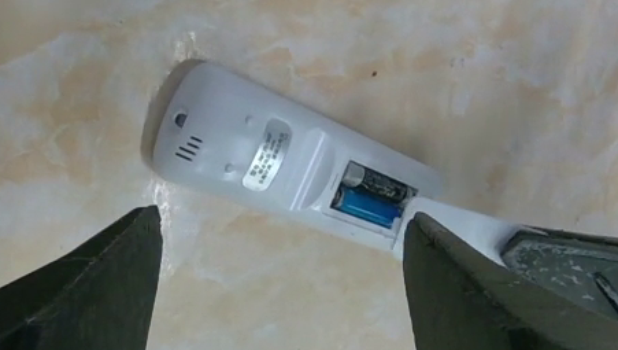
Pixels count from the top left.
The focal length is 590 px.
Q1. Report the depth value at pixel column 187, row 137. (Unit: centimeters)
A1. 20.7

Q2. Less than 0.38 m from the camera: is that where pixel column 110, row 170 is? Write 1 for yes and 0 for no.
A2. 1

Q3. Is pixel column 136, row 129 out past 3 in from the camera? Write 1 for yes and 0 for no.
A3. 1

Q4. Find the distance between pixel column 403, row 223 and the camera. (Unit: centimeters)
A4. 27.1

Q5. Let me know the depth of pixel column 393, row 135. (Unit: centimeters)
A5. 28.2

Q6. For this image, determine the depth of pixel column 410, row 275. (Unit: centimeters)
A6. 14.3

